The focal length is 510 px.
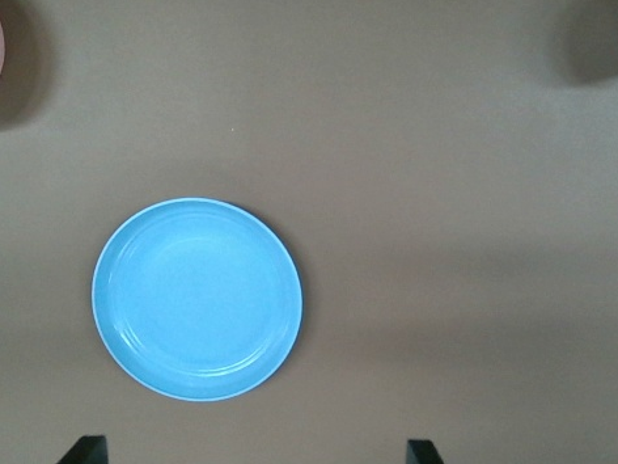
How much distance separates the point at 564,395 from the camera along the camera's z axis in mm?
514

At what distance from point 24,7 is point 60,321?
0.29 meters

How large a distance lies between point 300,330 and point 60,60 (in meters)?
0.34

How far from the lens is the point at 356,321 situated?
1.643 feet

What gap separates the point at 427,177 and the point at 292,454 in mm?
315

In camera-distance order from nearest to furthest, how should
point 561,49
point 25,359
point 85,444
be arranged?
1. point 85,444
2. point 561,49
3. point 25,359

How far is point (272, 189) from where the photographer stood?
48.2cm

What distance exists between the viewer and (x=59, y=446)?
1.690ft

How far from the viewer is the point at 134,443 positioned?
0.52 metres

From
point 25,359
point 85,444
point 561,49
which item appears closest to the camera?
point 85,444

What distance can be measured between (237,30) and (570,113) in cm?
31.2

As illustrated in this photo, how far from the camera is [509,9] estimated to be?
1.521 feet

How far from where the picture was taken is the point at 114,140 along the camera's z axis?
0.47 meters

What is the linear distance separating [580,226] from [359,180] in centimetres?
21.7

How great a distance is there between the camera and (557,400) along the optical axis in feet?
1.69

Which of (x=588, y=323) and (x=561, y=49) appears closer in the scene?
(x=561, y=49)

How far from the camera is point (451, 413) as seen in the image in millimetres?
515

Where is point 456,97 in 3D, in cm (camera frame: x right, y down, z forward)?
(13.4, -12.1, 47.3)

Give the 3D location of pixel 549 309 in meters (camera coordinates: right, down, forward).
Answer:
(0.238, 0.078, 0.502)

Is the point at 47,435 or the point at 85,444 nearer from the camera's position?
the point at 85,444

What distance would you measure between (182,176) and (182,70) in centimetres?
9.5

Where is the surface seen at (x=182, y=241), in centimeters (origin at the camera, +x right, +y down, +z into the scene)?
(-12.2, 1.0, 48.5)

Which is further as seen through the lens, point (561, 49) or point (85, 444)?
point (561, 49)
